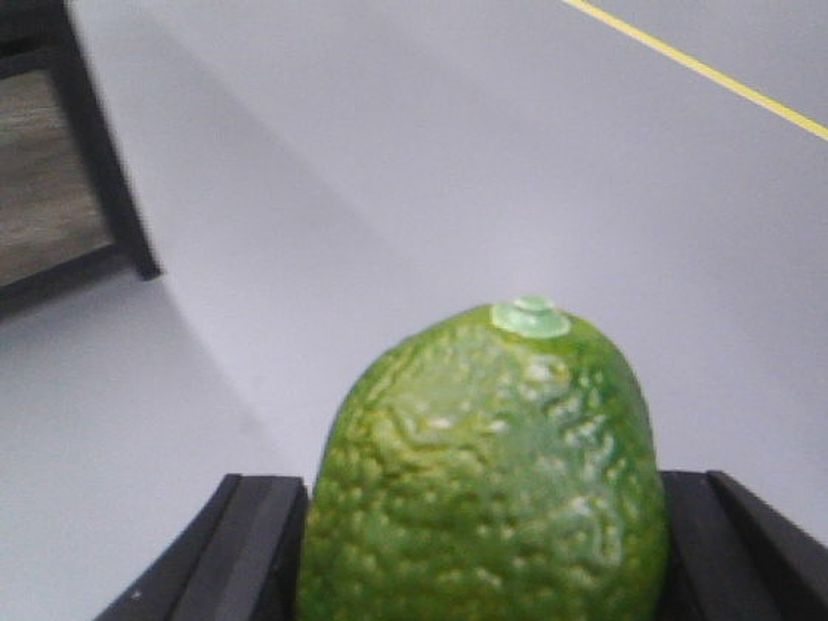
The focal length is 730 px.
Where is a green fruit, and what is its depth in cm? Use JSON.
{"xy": [484, 550], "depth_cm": 10.0}
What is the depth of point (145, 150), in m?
1.929
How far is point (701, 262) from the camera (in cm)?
182.1
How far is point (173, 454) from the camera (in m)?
1.310
